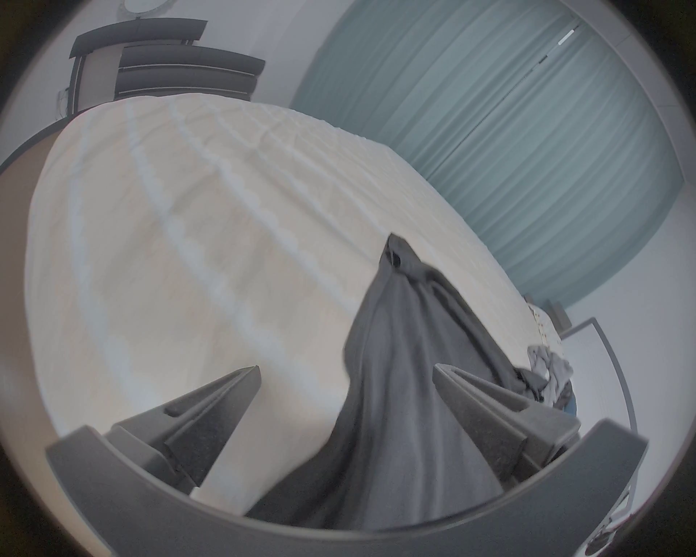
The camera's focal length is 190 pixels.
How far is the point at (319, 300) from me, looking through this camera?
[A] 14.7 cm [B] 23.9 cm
[A]
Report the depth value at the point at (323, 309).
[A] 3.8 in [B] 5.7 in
[B]
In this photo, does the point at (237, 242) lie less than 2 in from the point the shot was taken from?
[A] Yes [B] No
[B]
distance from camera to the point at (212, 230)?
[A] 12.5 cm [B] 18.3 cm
[A]
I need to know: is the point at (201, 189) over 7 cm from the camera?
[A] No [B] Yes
[B]
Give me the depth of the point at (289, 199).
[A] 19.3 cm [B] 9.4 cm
[A]
